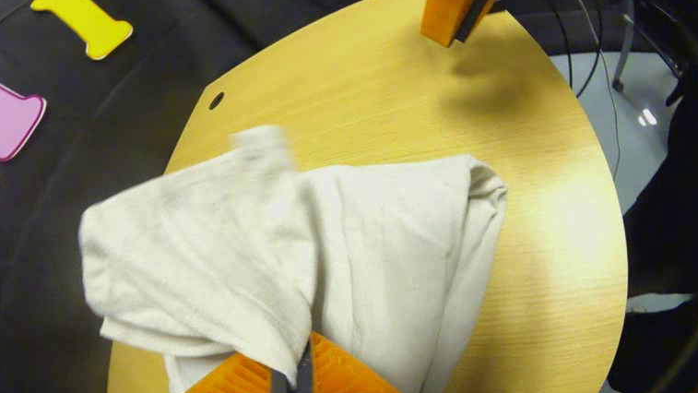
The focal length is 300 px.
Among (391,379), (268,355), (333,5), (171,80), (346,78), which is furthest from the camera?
(333,5)

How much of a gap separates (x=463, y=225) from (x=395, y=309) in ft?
0.221

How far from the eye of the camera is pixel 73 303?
1.075 feet

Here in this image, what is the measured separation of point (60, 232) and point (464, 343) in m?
0.598

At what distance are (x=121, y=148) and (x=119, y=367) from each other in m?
0.521

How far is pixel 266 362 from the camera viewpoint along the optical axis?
98 mm

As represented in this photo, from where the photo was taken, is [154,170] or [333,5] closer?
[154,170]

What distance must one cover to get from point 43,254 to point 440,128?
2.020ft

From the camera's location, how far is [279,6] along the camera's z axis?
752 millimetres

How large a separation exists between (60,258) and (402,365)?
56.1 centimetres

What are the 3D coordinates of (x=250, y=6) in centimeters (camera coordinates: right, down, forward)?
(-28.2, -70.5, 73.3)

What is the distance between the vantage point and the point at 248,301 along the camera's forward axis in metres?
0.118

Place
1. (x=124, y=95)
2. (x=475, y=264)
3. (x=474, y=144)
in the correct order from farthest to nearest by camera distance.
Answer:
(x=124, y=95)
(x=474, y=144)
(x=475, y=264)

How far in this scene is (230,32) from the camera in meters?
0.720

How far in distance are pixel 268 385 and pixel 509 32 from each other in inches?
15.45

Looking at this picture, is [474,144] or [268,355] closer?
[268,355]

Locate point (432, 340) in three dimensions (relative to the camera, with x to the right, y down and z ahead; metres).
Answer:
(0.051, 0.090, 0.143)

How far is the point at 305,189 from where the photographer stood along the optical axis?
0.185m

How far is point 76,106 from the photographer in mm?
356

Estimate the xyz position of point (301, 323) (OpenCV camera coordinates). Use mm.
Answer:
(-20, 68, 126)

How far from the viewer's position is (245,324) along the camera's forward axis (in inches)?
4.34

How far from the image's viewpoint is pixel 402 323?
0.479 ft
